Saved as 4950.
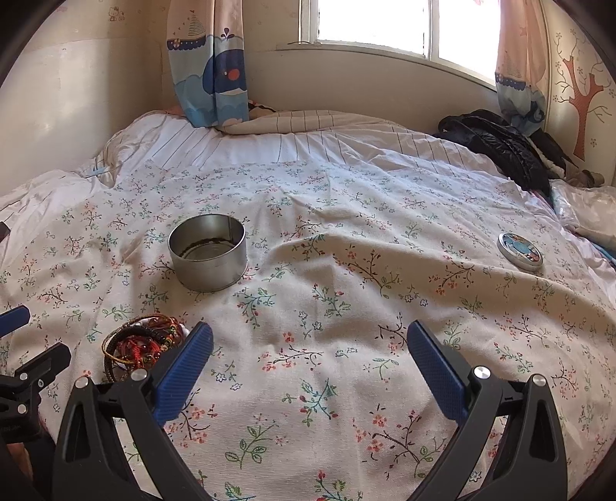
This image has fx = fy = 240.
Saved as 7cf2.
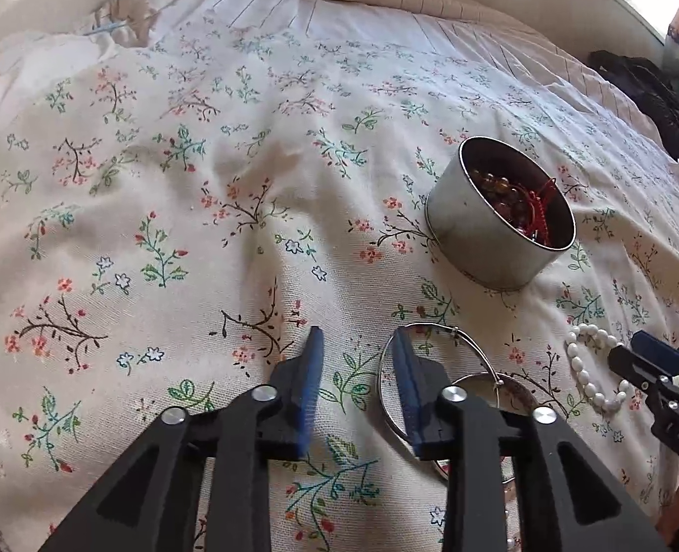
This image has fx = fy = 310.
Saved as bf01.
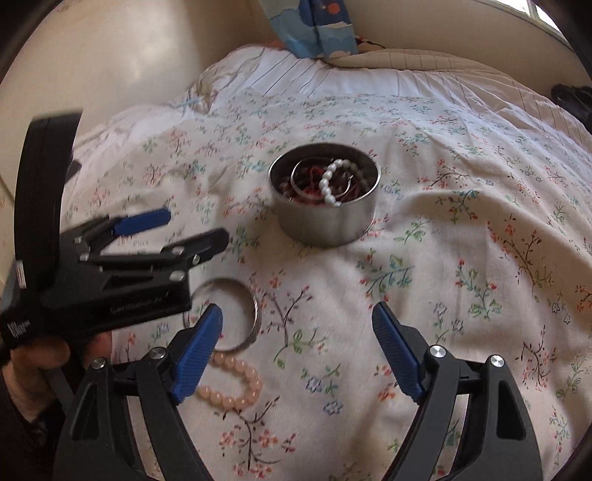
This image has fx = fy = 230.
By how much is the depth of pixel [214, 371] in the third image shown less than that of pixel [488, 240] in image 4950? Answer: 18.8 centimeters.
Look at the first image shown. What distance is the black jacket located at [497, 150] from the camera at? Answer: 60.4 centimeters.
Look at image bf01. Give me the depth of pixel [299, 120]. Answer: 37.5 centimeters.
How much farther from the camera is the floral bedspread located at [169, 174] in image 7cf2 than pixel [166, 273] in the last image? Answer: 8.5 centimeters.
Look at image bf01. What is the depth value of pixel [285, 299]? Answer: 16.4 centimeters.
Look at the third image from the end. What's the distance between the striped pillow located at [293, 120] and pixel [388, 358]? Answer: 91.5 centimeters.
